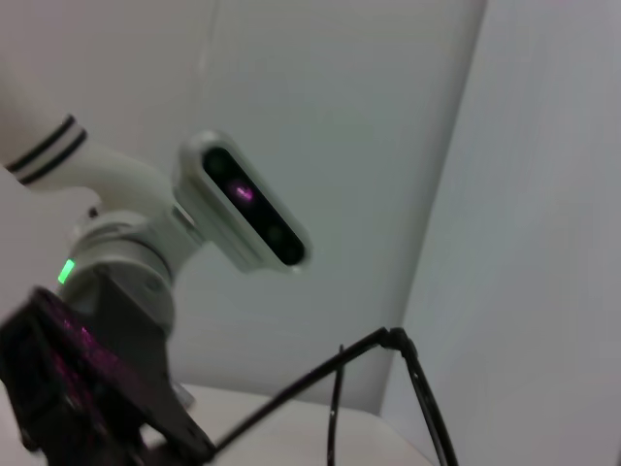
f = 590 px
[request] I want to know how far point (272, 142) is from the camera. Roughly is fine.
[reply] 76 centimetres.
[request] How far is point (366, 263) from me, looking through this camera? Roughly is fine.
[reply] Estimated at 84 centimetres.
[request] Say whether point (417, 179) sits closer to the lens than point (41, 60) does. Write 1 for yes and 0 for no.
[reply] 0
[request] Looking at this photo, what's the depth of point (147, 135)? Roughly is fine.
[reply] I'd say 71 centimetres.
[request] What's the distance between point (202, 21) and point (147, 135)? Roughly is fine.
[reply] Around 15 centimetres, point to point.
[request] what is distance between point (366, 263) and point (417, 179)
Roughly is fine.
[reply] 14 centimetres or so.
